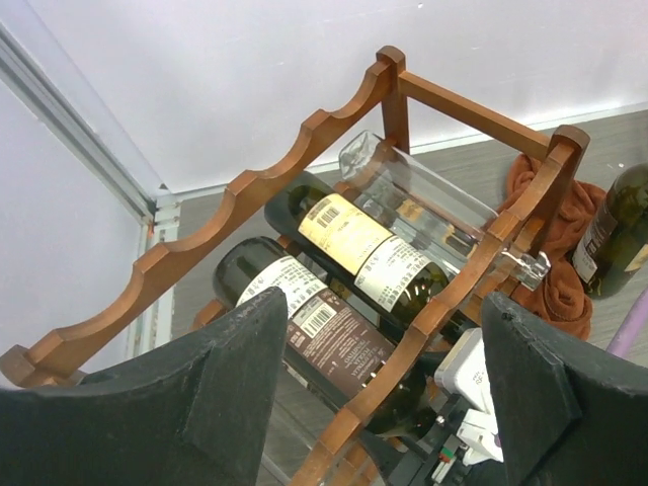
distance from fingertips to the labelled dark green bottle @ <363, 255> (centimeters):
27
the brown cloth @ <558, 301> left-right relation to gripper:
right
gripper advance to level with the brown cloth @ <558, 301> (centimeters):
21
